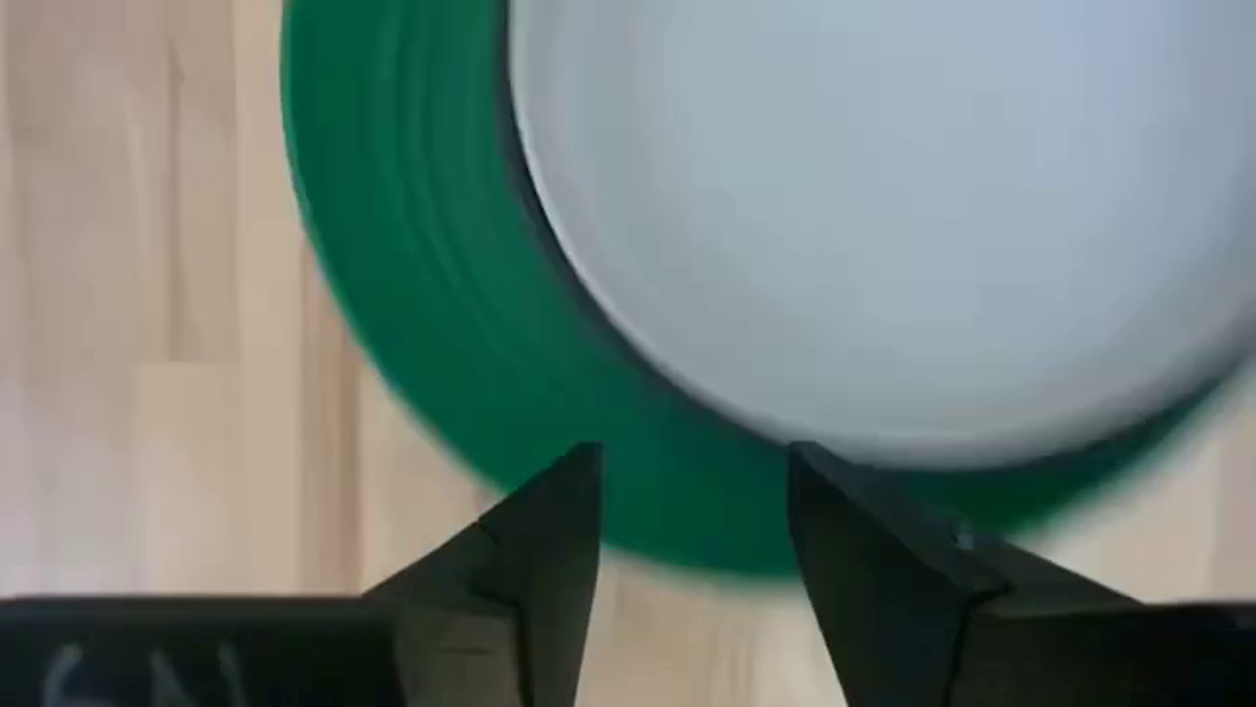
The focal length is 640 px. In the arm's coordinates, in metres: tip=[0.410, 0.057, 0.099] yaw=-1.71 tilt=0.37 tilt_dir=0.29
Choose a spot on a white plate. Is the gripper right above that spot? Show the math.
White plate: pixel (895, 199)
Going straight down, the gripper lands at: (707, 427)
Error right in the picture ≈ 0.046 m
Error up in the picture ≈ 0.058 m
Picture right, in the arm's axes = (cos(yaw), sin(yaw)) = (cos(-1.71), sin(-1.71)) = (-0.139, -0.990)
Picture up, in the arm's axes = (-sin(yaw), cos(yaw)) = (0.990, -0.139)
Move = error right · picture right + error up · picture up = 0.046 · (-0.139, -0.990) + 0.058 · (0.990, -0.139) = (0.051, -0.054) m
New position = tip + move = (0.410, 0.057) + (0.051, -0.054) = (0.461, 0.003) m
Length of the move = √(0.051² + (-0.054)²) = 0.074 m
Lined up (within 0.02 m)? 0.074 ≥ 0.02, so no
